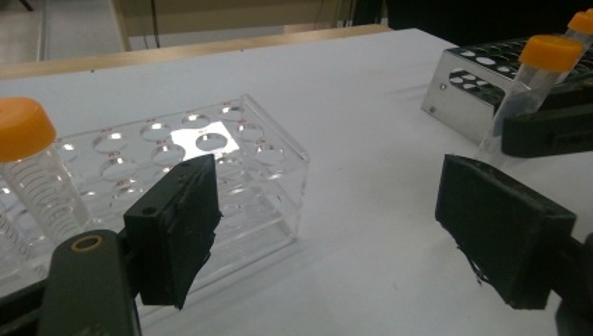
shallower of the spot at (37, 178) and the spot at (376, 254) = spot at (37, 178)
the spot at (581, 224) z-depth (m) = 0.250
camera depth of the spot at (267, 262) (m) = 0.198
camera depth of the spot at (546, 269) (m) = 0.065
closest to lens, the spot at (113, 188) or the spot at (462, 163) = spot at (462, 163)
